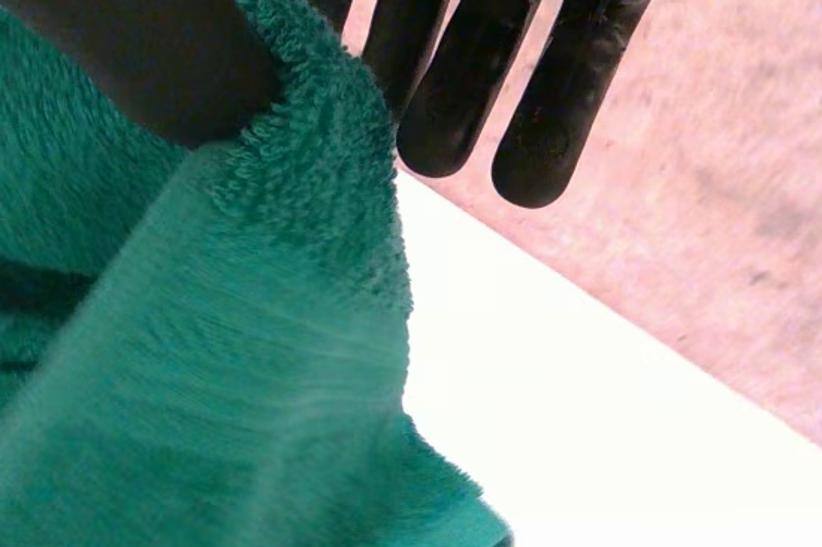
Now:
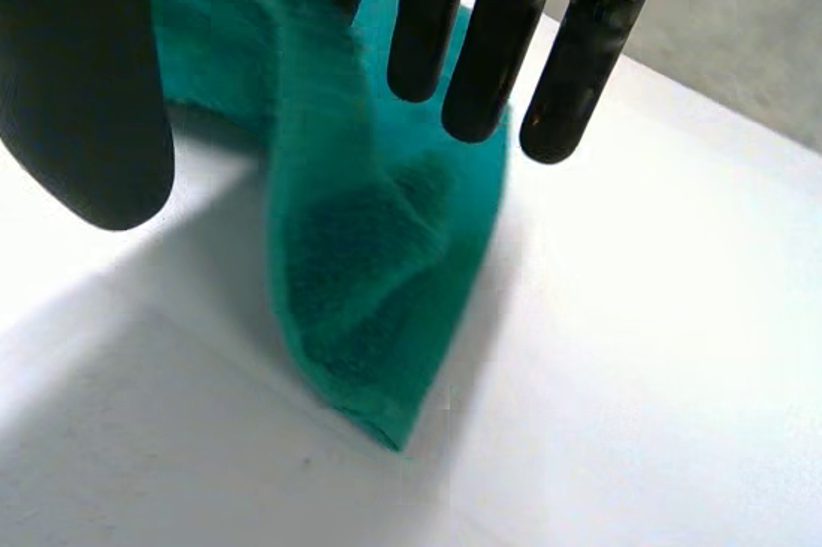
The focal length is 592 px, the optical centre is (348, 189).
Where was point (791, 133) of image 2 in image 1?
[797, 424]
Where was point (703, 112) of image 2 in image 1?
[707, 400]
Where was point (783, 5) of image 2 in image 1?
[782, 302]
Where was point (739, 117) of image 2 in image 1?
[743, 402]
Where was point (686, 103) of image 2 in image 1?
[691, 388]
